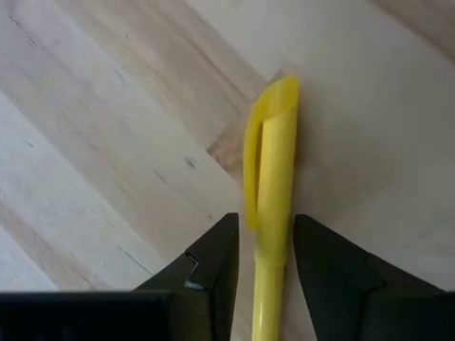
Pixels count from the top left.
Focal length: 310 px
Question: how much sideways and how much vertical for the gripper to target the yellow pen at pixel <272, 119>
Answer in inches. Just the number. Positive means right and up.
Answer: (0.0, 1.5)

